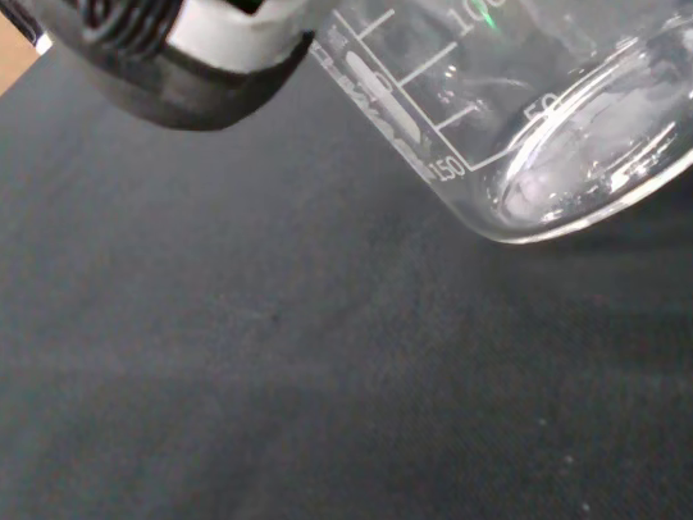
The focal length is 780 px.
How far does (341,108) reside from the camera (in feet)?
0.81

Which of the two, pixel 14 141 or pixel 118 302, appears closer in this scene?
pixel 118 302

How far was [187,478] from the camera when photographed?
16.2 centimetres

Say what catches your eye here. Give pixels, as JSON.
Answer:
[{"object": "beaker", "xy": [556, 121]}]

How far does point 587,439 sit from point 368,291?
0.07 m

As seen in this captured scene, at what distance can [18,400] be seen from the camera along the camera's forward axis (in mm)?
229

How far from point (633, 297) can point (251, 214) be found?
127 millimetres

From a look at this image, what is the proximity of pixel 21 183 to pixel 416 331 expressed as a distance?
0.991ft

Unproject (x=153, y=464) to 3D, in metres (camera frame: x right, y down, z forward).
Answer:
(-0.042, 0.045, 0.171)

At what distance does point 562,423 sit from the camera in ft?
0.39

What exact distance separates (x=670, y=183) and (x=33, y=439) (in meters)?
0.17

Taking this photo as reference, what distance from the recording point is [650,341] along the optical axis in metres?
0.12

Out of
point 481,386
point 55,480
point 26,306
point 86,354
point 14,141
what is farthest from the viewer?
point 14,141

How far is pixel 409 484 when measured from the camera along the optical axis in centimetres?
12.8

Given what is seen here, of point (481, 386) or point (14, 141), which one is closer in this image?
point (481, 386)

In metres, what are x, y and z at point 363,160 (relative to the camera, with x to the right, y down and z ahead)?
(0.005, -0.027, 0.215)

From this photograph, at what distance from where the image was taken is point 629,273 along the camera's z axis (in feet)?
0.44

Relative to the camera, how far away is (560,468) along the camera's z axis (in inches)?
4.52
